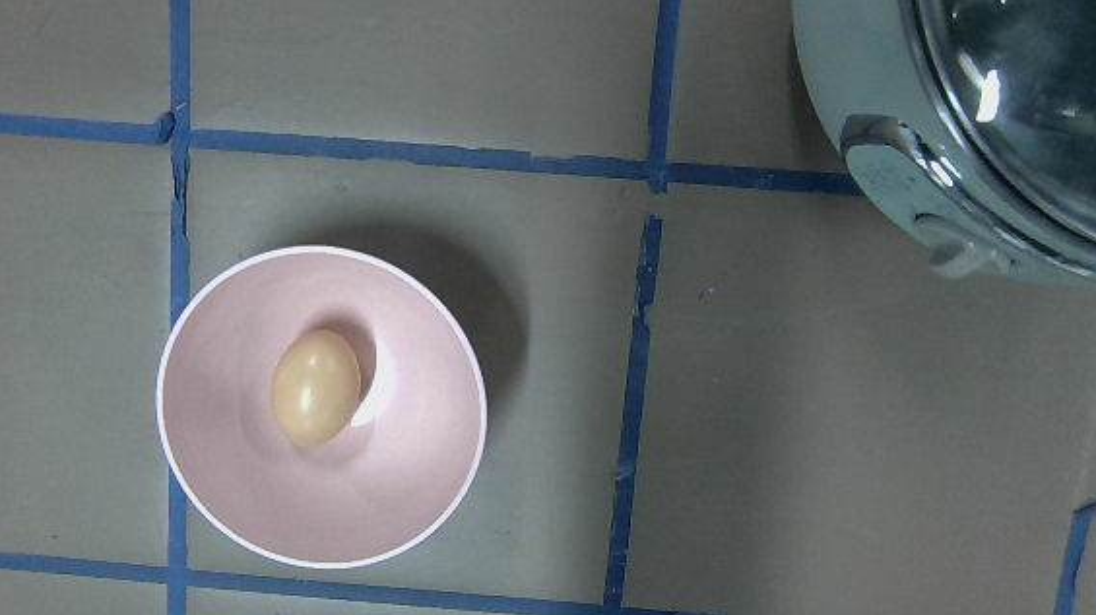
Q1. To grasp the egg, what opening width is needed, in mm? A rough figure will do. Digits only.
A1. 42

